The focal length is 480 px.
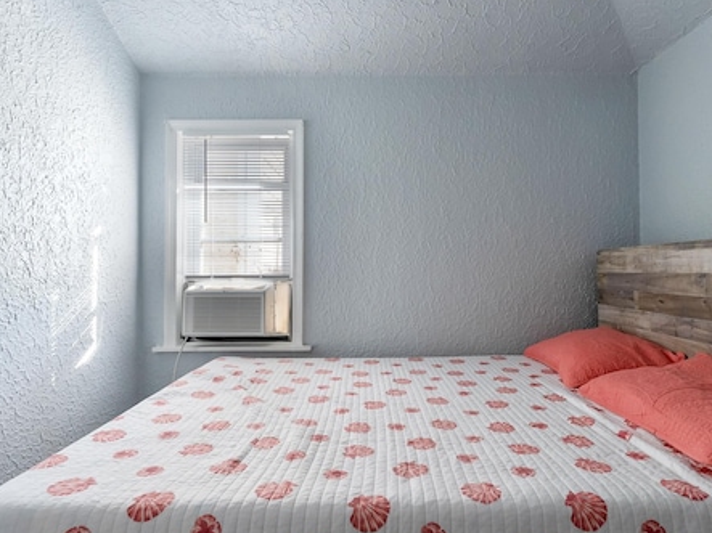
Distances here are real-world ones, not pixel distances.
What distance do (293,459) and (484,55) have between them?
7.11ft

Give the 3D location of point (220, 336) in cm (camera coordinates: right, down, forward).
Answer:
(-72, 38, 262)

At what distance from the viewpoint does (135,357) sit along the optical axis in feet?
8.68

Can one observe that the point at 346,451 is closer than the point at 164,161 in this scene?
Yes

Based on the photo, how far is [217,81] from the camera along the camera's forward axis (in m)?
2.67

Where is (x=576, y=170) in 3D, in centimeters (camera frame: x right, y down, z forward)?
(119, -52, 256)

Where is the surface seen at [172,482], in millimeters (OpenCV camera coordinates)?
(-393, 466, 1053)

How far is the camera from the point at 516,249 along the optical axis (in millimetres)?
2555

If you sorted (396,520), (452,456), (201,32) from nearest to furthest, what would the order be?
(396,520) < (452,456) < (201,32)

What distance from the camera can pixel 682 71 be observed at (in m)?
2.19

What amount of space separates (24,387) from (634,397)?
202 centimetres

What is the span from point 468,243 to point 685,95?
3.94 feet

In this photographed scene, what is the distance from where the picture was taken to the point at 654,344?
1.99m

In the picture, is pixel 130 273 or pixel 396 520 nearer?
pixel 396 520

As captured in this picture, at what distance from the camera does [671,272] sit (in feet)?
6.29

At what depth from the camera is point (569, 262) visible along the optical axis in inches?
100

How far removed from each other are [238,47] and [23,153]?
1.15 m

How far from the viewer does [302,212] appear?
8.58 ft

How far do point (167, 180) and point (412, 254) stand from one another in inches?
54.7

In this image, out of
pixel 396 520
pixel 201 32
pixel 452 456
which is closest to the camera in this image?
pixel 396 520

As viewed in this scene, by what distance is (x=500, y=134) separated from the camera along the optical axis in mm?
2579

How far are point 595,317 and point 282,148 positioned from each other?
1.95 metres
